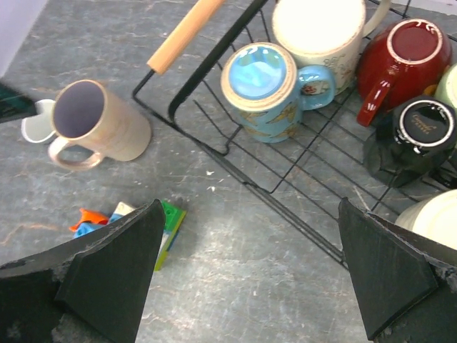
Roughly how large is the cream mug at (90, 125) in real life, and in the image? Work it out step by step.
Actual size ≈ 13.4 cm
Endpoints: (52, 125), (150, 125)
Size in the image = 150 − 52 = 98 px
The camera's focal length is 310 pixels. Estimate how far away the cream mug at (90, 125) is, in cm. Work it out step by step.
Depth = focal length × actual size ÷ size in the image = 310 × 13.4 ÷ 98 = 42.4 cm
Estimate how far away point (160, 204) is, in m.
0.146
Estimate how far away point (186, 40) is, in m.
0.297
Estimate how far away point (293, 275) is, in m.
0.408
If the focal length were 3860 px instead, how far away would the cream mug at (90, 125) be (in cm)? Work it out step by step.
Depth = focal length × actual size ÷ size in the image = 3860 × 13.4 ÷ 98 = 527.8 cm
